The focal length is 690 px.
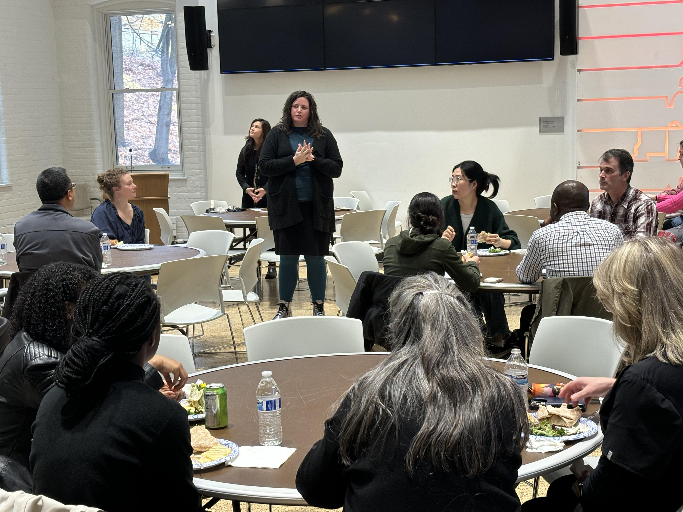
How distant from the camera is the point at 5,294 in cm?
525

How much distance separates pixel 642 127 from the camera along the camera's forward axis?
814 centimetres

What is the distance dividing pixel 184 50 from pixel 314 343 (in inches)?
288

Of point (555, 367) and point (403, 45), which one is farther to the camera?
point (403, 45)

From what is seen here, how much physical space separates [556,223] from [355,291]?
3.75 feet

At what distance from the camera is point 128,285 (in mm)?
1602

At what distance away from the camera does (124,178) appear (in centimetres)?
526

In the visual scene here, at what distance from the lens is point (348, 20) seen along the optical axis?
867 cm

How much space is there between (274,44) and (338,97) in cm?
107

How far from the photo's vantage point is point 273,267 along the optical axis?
25.3 feet

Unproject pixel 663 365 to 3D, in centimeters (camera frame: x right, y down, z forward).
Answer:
(76, 26, 163)

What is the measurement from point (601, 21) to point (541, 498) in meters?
7.37

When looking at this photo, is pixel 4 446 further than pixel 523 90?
No

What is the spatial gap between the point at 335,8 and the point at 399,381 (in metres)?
8.03

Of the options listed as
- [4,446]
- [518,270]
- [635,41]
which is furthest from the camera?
[635,41]

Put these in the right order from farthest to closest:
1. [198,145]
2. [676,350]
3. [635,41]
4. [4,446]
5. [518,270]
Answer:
[198,145], [635,41], [518,270], [4,446], [676,350]

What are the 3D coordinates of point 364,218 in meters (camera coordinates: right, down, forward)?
(0.23, -0.37, 6.72)

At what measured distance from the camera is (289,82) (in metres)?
9.12

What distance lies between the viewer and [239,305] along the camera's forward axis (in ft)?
20.4

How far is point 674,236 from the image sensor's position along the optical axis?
4.86 metres

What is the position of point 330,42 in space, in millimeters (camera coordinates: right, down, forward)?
(-135, -2722, 8773)

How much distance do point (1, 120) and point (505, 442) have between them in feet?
29.4

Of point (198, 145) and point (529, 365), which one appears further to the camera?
point (198, 145)
